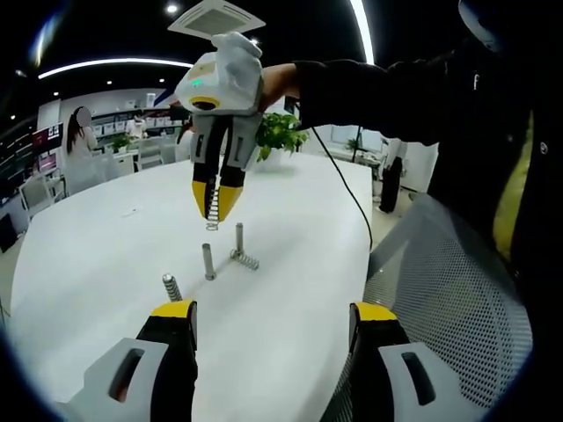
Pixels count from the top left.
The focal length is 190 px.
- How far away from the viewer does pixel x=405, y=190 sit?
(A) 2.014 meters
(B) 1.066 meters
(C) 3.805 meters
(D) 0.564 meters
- C
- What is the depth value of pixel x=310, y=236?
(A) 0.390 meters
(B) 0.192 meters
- A
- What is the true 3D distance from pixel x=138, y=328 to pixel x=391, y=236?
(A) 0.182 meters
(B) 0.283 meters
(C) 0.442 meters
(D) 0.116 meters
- C
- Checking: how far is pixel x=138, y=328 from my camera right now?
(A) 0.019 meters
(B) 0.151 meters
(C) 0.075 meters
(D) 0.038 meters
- B
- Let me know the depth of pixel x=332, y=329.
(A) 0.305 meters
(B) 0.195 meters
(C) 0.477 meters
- B
